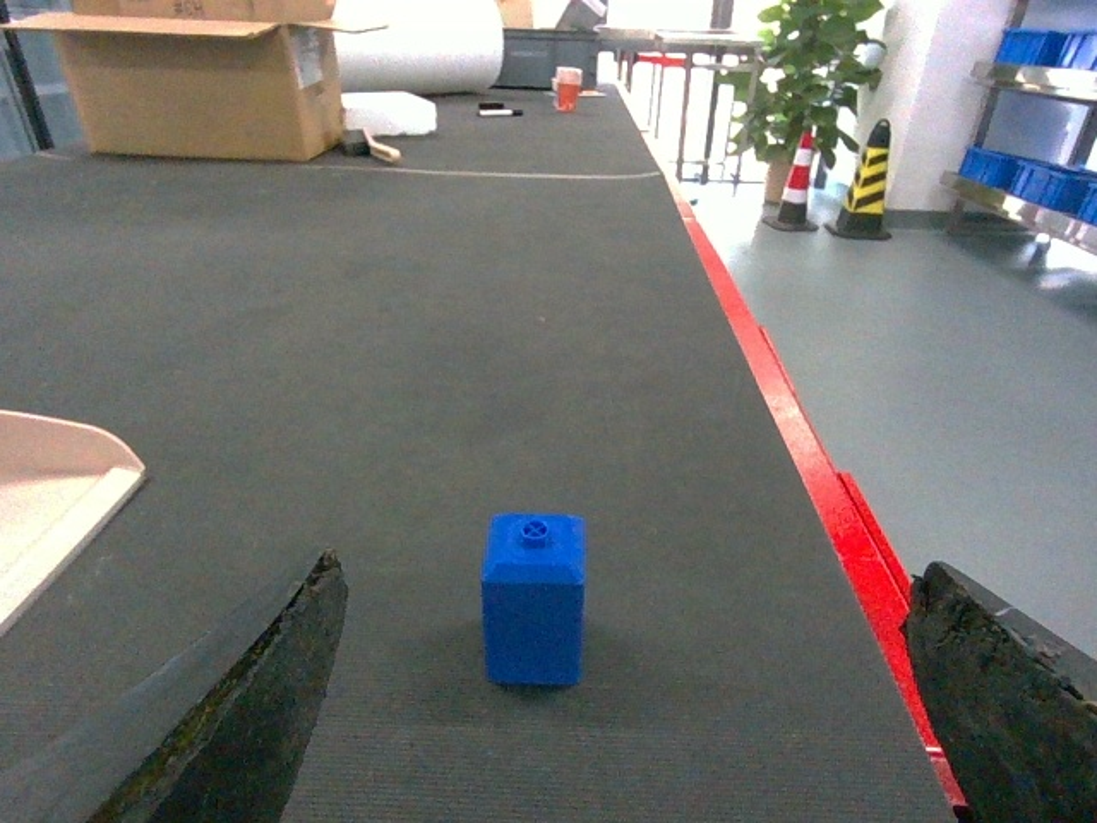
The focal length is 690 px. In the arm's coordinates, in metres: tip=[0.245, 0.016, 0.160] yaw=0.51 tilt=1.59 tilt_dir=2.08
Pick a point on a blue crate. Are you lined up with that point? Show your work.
Blue crate: pixel (535, 558)
Spot straight below the gripper: below the picture
Offset right in the picture ≈ -0.017 m
Offset up in the picture ≈ 0.160 m
Picture right, in the arm's axes = (cos(yaw), sin(yaw)) = (cos(0.51), sin(0.51)) = (0.873, 0.488)
Picture up, in the arm's axes = (-sin(yaw), cos(yaw)) = (-0.488, 0.873)
Move = offset right * picture right + offset up * picture up = -0.017 * (0.873, 0.488) + 0.160 * (-0.488, 0.873) = (-0.093, 0.131) m
New position = tip + move = (0.245, 0.016) + (-0.093, 0.131) = (0.152, 0.147) m
Distance to move = sqrt((-0.093)^2 + 0.131^2) = 0.161 m
Lined up (within 0.02 m)? 0.161 >= 0.02, so no
